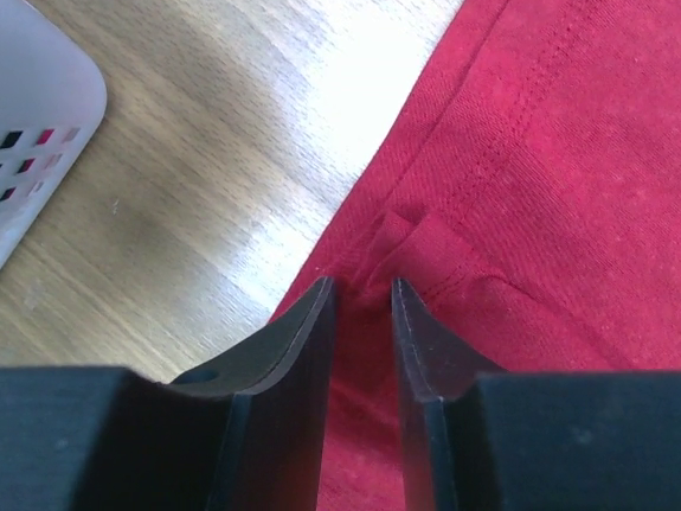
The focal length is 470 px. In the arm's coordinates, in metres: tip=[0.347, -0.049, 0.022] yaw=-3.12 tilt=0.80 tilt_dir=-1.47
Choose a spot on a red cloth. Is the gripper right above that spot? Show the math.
Red cloth: pixel (559, 185)
Where the gripper would land: (364, 286)
Gap right in the image ~ 0.064 m
Gap up in the image ~ 0.034 m
Image right, in the arm's axes = (cos(yaw), sin(yaw)) = (cos(-3.12), sin(-3.12)) = (-1.000, -0.022)
Image up, in the arm's axes = (-sin(yaw), cos(yaw)) = (0.022, -1.000)
Move = gap right * image right + gap up * image up = 0.064 * (-1.000, -0.022) + 0.034 * (0.022, -1.000) = (-0.063, -0.035) m
New position = tip + move = (0.347, -0.049) + (-0.063, -0.035) = (0.284, -0.084) m
Distance to move = sqrt((-0.063)**2 + (-0.035)**2) = 0.072 m
Lined up (within 0.02 m)? 0.072 >= 0.02, so no
